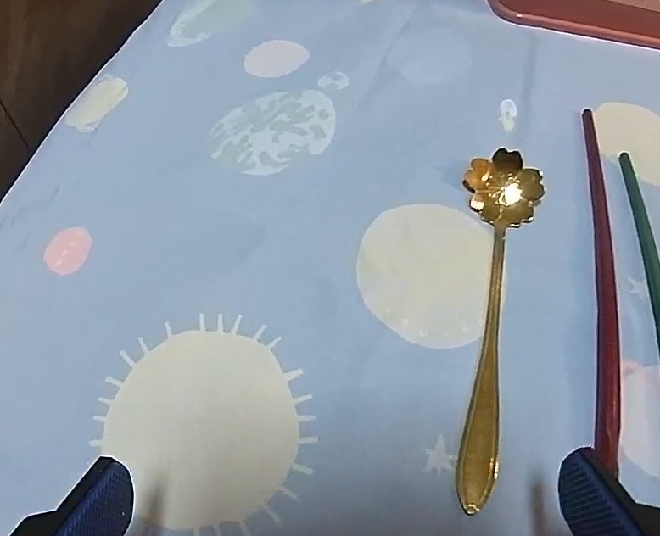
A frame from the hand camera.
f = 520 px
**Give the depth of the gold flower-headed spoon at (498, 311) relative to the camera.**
The camera is 154 millimetres from the gold flower-headed spoon at (498, 311).

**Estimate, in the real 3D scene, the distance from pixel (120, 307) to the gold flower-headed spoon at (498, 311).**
About 122 millimetres, straight-line.

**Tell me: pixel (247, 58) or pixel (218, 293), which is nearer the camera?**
Pretty sure it's pixel (218, 293).

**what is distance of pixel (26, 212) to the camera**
I'd say 193 millimetres.

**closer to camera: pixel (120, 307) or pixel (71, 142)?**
Pixel (120, 307) is closest.

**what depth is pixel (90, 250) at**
It's 178 millimetres away.

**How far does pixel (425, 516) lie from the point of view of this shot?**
It's 124 millimetres away.

